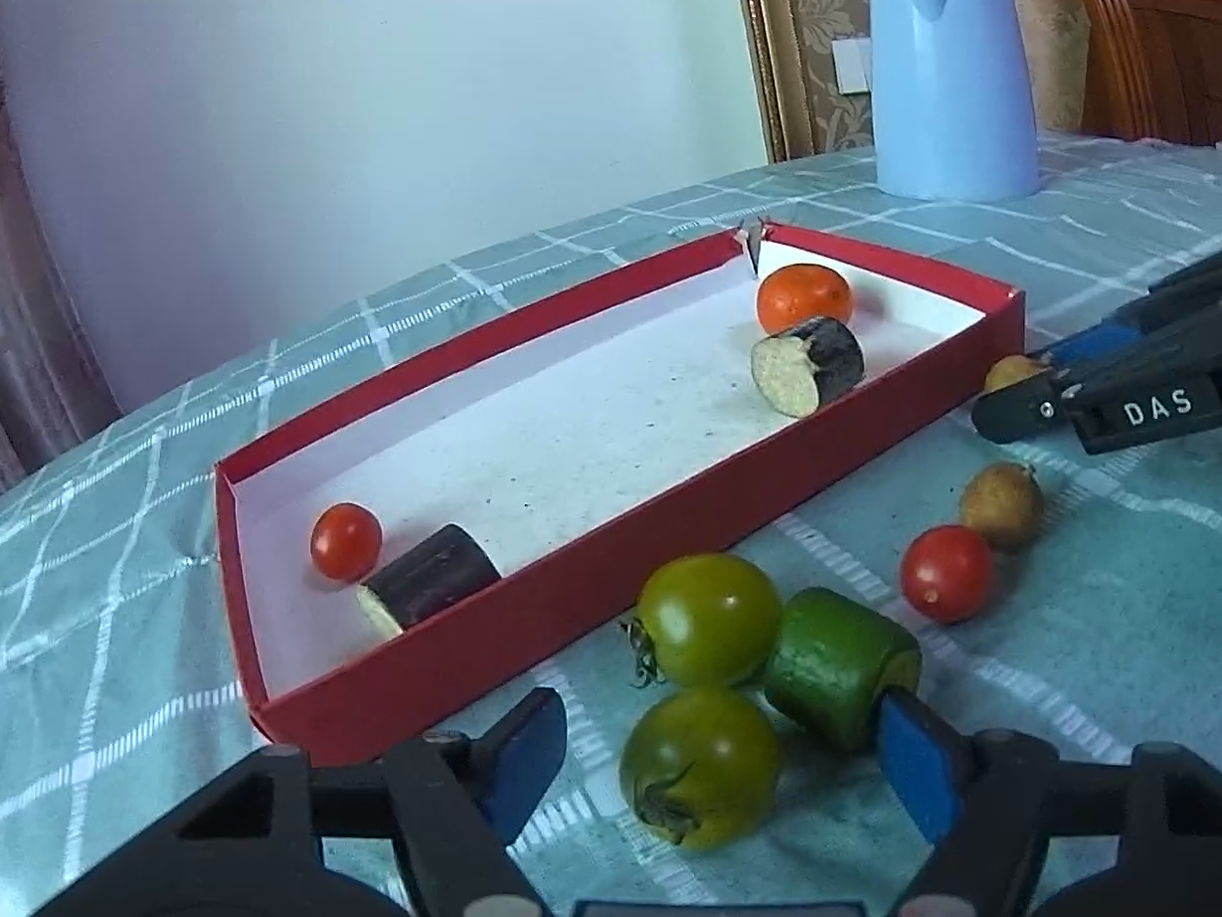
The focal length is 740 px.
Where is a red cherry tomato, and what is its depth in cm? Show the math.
Location: (949, 568)
Edges: (947, 525), (947, 623)
Apparent size = 623 - 525 = 98 px
Real size ≈ 2.6 cm
Distance from the camera = focal length × real size / apparent size = 740 × 2.6 / 98 = 19.6 cm
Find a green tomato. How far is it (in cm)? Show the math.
Location: (700, 761)
Edges: (622, 749), (775, 783)
Apparent size = √((775 - 622)² + (783 - 749)²) = 157 px
Real size ≈ 3.1 cm
Distance from the camera = focal length × real size / apparent size = 740 × 3.1 / 157 = 14.6 cm
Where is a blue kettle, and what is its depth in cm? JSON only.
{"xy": [949, 65], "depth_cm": 50.2}
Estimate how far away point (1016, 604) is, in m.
0.190
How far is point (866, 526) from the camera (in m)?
0.234
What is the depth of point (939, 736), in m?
0.106
